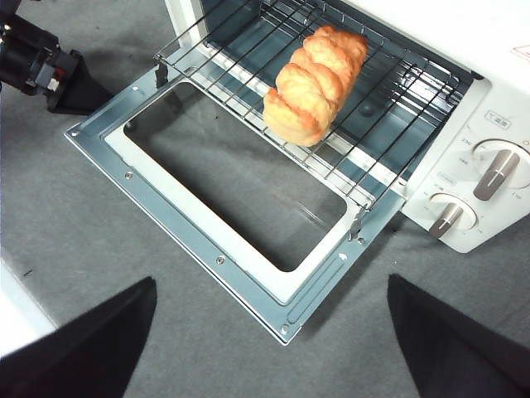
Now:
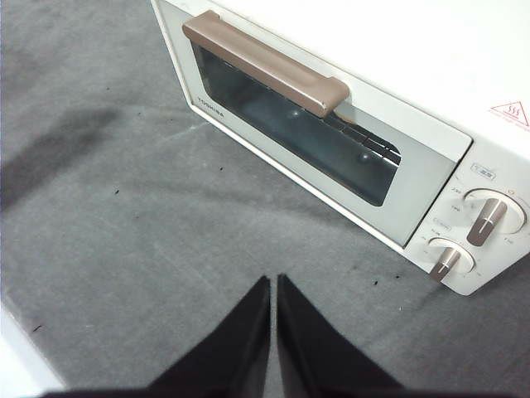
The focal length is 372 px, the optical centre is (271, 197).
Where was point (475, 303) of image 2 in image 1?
[471, 260]
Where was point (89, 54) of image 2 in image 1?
out of view
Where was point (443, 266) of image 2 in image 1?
[444, 222]
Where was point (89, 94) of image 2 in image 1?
[76, 30]
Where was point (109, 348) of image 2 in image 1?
[102, 294]
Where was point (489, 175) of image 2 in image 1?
[504, 124]
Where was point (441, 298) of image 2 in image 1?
[437, 254]
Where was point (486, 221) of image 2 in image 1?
[497, 173]
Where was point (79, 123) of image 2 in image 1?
hidden
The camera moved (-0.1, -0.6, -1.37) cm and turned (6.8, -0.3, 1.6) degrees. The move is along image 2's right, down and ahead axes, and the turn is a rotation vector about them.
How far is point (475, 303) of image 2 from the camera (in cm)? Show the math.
Same point in image 1: (471, 260)
Lens distortion: small
With the camera's turn undone = (471, 260) rotated by (-6.8, 0.3, -1.6) degrees = (481, 301)
Parallax in x = 481 - 475 = 6 px, too small to triangulate
Depth ≈ 35.6 cm
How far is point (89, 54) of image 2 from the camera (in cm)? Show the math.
Same point in image 1: out of view, so can't triangulate
Depth ≈ 56.8 cm
